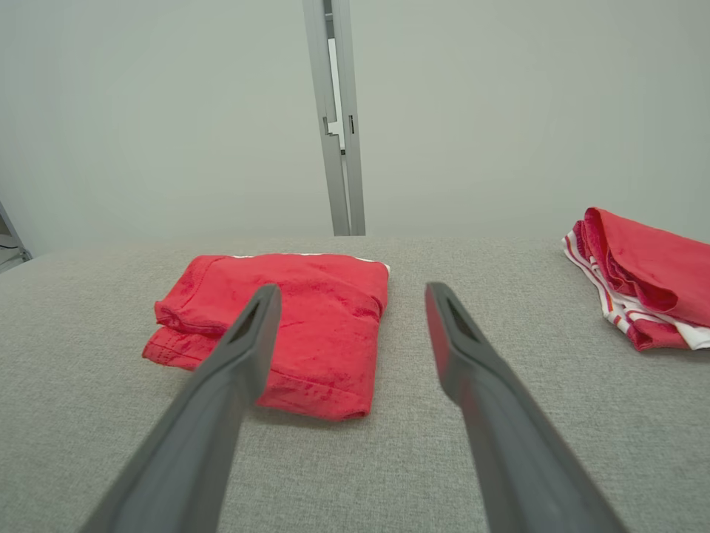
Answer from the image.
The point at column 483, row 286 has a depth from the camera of 37.1 cm.
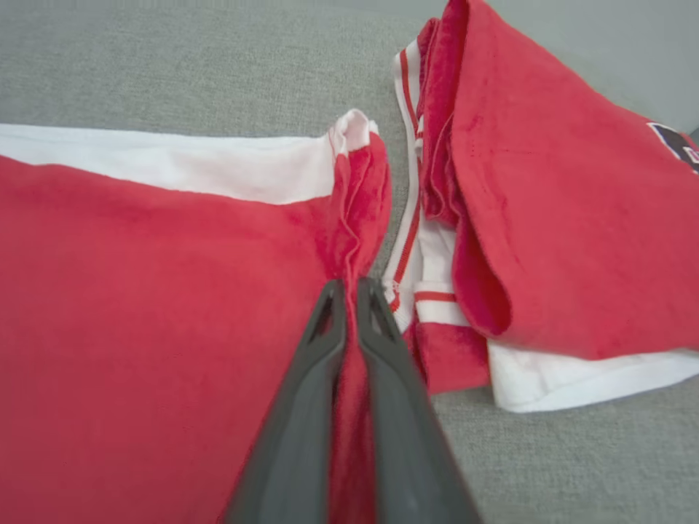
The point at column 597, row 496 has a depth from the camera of 13.1 cm.
